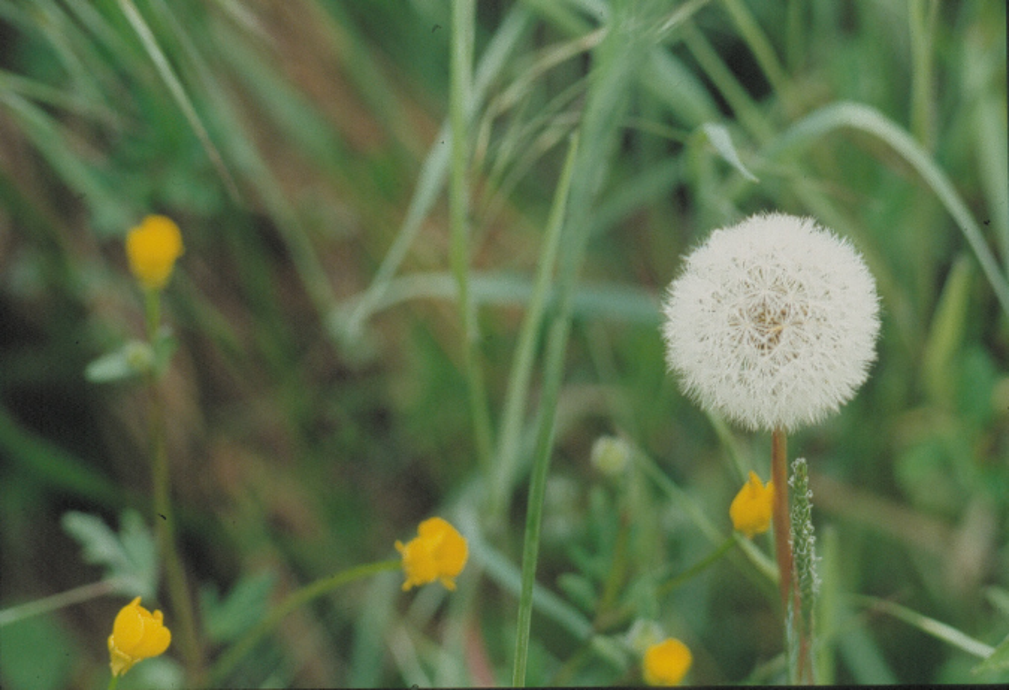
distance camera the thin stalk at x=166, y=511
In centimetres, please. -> 29.5 centimetres
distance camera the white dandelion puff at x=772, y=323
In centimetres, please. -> 24.9 centimetres
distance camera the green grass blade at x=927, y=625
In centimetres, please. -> 27.8 centimetres
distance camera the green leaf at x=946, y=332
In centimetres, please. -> 34.6 centimetres
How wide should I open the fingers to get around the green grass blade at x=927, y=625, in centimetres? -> 0.3 centimetres
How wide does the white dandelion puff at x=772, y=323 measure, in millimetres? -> 43 millimetres
